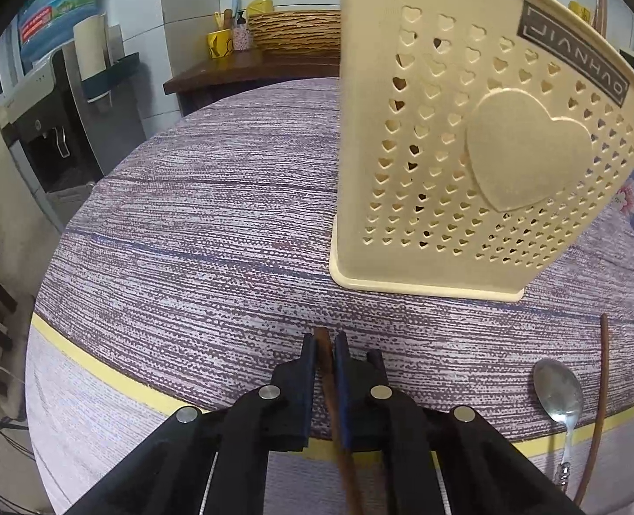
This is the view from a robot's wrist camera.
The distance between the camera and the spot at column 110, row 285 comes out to 14.6 centimetres.
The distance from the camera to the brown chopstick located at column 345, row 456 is 9.3 centimetres.
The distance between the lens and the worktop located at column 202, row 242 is 16.7 centimetres.
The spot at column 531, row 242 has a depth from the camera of 10.2 centimetres.
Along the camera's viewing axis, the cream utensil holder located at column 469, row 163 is 7.5 centimetres out.
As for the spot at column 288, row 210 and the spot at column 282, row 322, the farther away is the spot at column 288, row 210.
